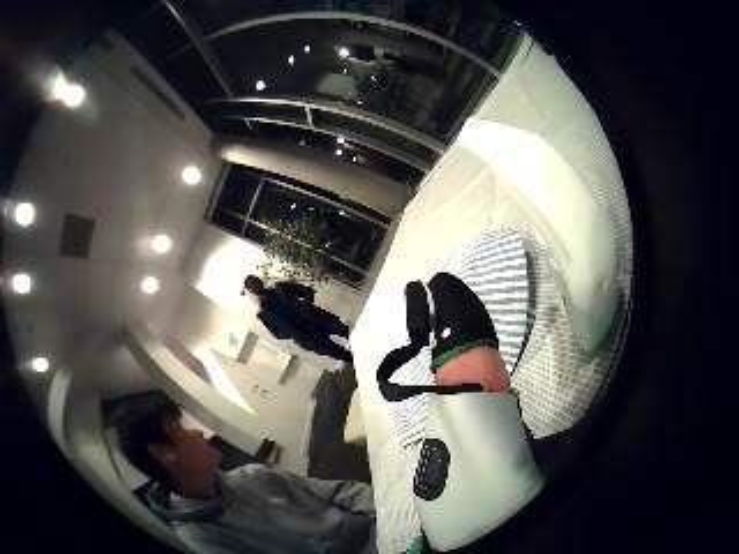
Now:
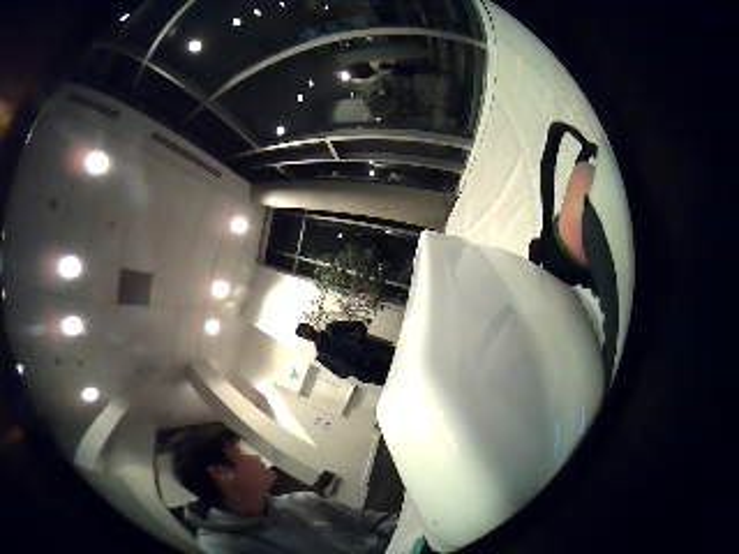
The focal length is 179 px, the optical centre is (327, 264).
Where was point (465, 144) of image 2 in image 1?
[439, 147]
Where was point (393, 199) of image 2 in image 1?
[354, 180]
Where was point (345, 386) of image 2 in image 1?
[283, 354]
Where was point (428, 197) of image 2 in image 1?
[388, 185]
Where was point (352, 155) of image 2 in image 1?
[326, 128]
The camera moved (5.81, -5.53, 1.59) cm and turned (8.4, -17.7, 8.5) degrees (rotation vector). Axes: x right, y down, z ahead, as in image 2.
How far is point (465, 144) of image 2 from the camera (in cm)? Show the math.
In image 1: (439, 147)
Lens distortion: too large to triangulate
Estimated depth ≈ 138.5 cm
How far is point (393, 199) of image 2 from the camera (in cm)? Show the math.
In image 1: (354, 180)
Lens distortion: small
With the camera's turn undone = (354, 180) rotated by (-8.4, 17.7, -8.5) degrees = (400, 197)
Disparity in x = 400 − 393 = 7 px, too small to triangulate
Estimated depth ≈ 212.2 cm
